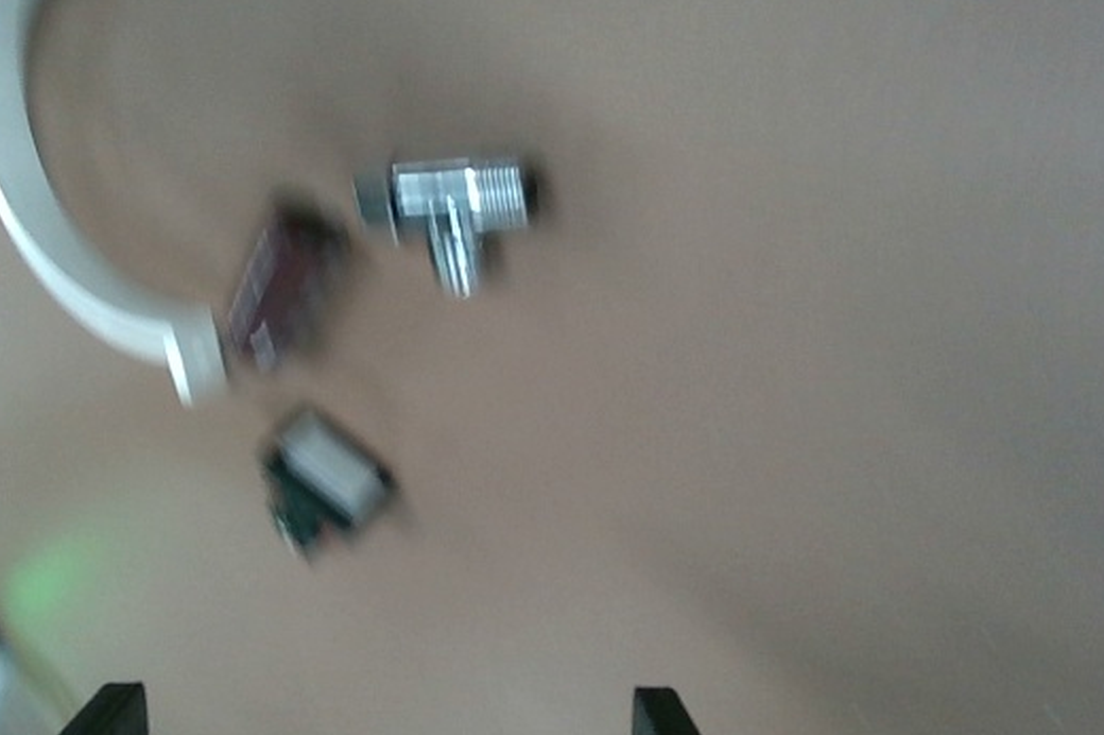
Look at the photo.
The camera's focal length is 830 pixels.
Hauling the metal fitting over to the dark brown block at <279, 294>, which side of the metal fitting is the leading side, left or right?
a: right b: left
b
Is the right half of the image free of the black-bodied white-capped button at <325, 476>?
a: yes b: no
a
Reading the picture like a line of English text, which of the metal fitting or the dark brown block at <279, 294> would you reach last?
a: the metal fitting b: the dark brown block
a
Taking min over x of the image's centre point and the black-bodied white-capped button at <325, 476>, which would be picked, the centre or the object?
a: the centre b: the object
b
